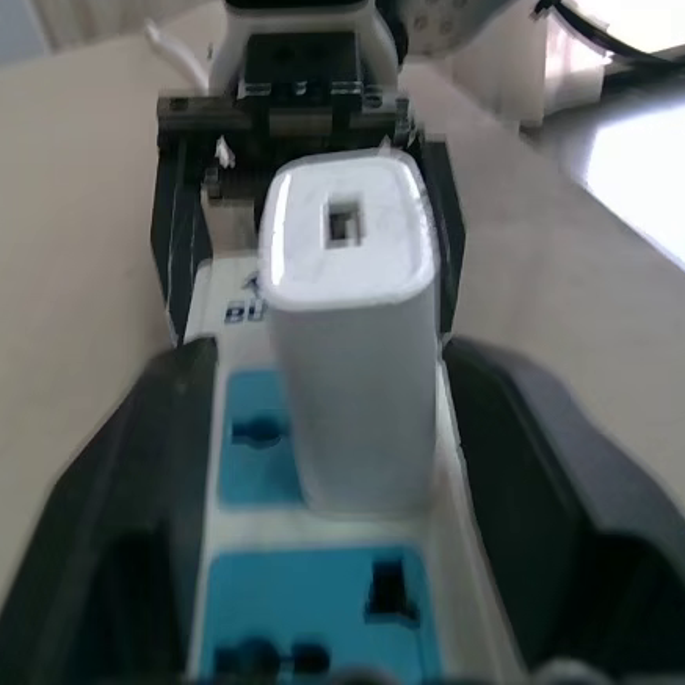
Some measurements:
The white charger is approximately 2.4 centimetres in width.
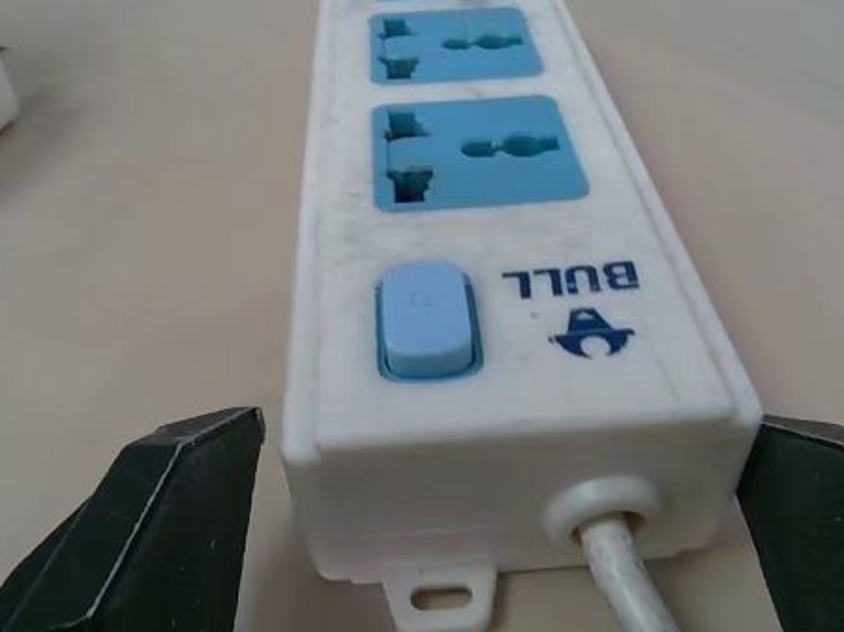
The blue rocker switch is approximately 1.2 centimetres in width.
